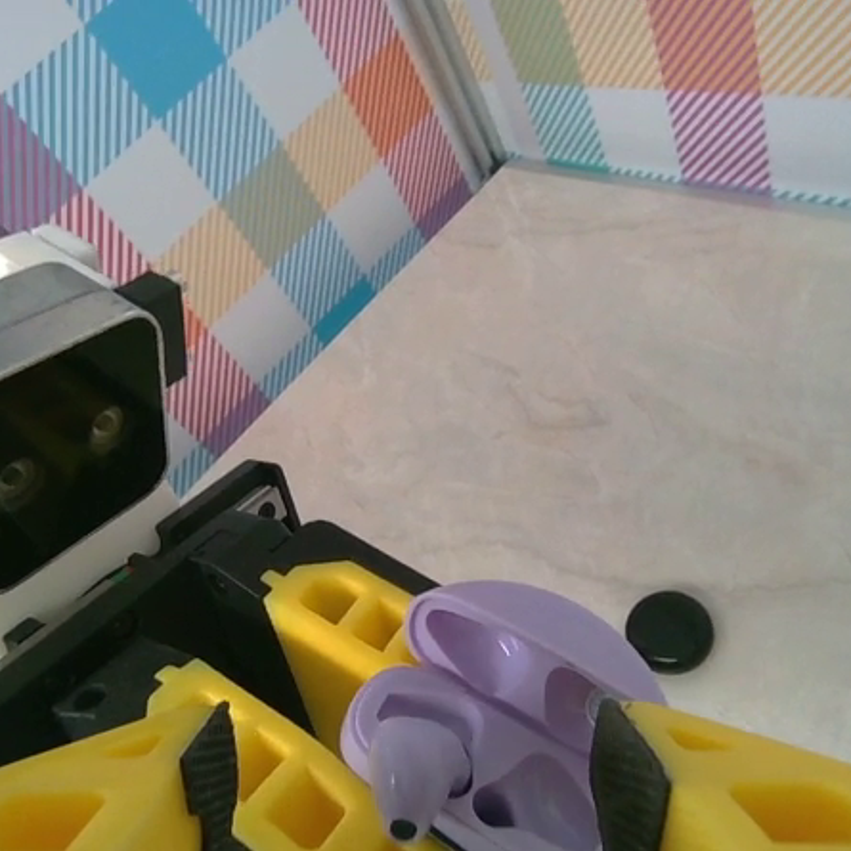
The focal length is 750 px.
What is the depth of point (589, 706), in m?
0.115
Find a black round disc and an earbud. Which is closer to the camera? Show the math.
Black round disc: at (670, 630), depth ≈ 42.8 cm
Earbud: at (419, 763), depth ≈ 11.1 cm
Compare the depths: 11.1 < 42.8
Answer: earbud
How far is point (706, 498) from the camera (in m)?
0.486
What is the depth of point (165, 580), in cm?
15.0
